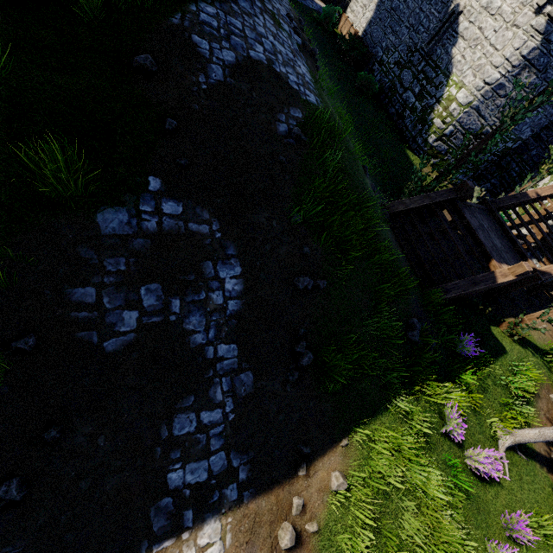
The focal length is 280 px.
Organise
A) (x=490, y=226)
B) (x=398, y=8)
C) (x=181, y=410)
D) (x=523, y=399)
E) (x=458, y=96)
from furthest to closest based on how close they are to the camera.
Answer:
(x=398, y=8)
(x=458, y=96)
(x=490, y=226)
(x=523, y=399)
(x=181, y=410)

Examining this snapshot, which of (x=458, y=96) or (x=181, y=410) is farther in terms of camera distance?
(x=458, y=96)

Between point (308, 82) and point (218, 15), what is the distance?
99.1 inches

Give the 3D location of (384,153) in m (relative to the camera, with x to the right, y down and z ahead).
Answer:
(5.59, -6.39, 14.36)

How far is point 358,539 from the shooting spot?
180 inches

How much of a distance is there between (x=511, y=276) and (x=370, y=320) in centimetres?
534

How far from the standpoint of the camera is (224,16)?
5824 mm

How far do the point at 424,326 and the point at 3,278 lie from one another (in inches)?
288

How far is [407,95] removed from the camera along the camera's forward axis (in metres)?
17.7

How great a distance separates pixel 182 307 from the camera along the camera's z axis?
4219 millimetres

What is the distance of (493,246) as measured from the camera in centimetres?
899

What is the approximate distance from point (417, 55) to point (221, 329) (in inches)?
848

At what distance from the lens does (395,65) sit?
1842cm

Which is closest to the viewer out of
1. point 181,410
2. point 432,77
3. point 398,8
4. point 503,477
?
point 181,410

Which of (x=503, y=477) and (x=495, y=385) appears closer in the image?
(x=503, y=477)

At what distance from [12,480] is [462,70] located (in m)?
22.2

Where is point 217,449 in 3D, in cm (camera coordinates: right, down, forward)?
(-89, 260, 416)

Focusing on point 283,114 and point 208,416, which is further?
point 283,114

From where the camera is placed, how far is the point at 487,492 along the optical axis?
21.0 feet

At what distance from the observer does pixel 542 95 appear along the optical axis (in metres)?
8.10

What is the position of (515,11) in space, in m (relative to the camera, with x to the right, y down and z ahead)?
(11.31, -12.53, 13.09)

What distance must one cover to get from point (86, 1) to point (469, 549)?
12.0 metres

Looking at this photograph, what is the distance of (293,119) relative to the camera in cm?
607
